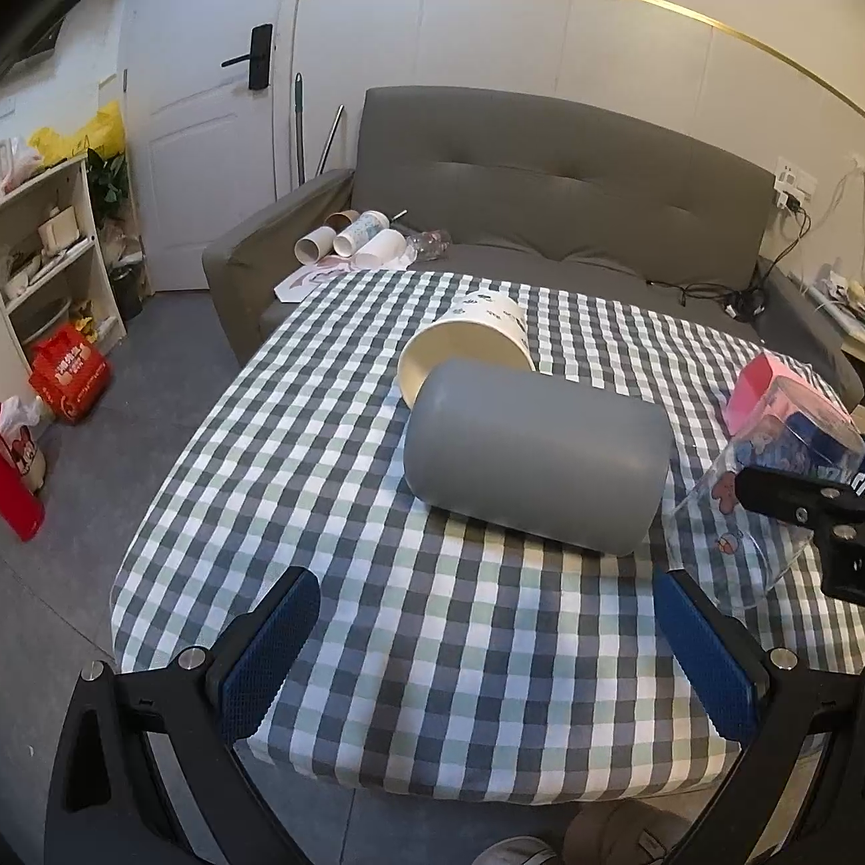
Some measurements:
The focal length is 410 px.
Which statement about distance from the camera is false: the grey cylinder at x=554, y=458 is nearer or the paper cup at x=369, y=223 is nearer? the paper cup is nearer
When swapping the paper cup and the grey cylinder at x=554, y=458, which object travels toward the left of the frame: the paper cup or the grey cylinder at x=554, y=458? the grey cylinder
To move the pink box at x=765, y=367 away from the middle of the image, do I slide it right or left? right
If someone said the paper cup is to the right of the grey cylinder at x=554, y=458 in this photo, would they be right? no
